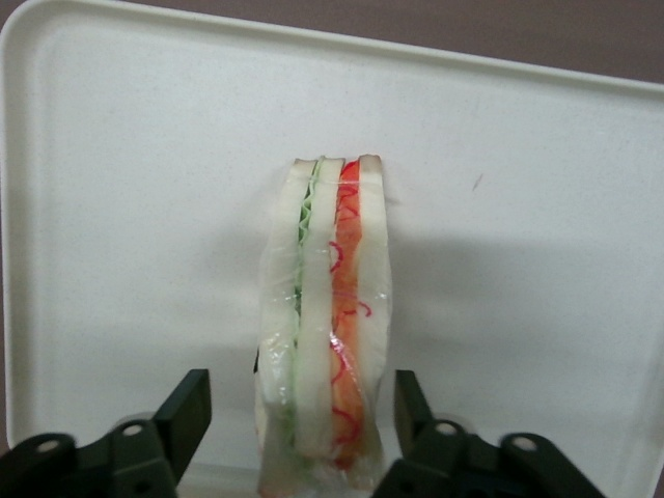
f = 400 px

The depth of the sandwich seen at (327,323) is 14.8 centimetres.
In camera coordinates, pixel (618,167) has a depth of 21.1 centimetres.
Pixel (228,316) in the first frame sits 22.6 centimetres from the camera.
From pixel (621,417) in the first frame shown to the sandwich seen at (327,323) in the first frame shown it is 21.0 centimetres.
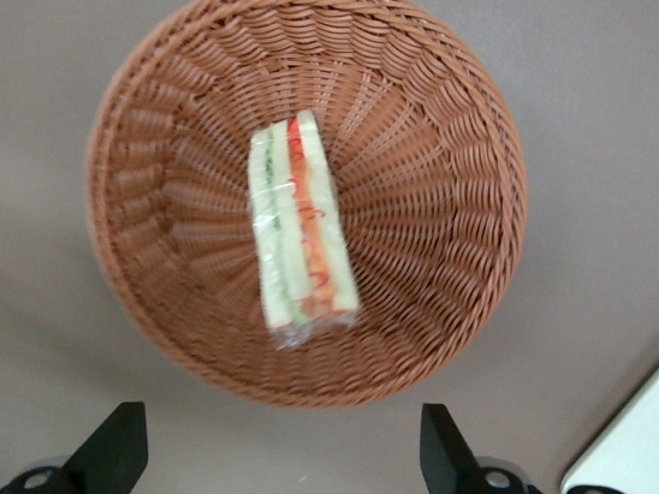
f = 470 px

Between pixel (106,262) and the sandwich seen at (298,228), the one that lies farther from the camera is pixel (106,262).
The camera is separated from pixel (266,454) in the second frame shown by 44.6 centimetres.
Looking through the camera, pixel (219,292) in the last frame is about 37.6 centimetres away.
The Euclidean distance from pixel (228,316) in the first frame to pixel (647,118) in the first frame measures 24.5 centimetres.
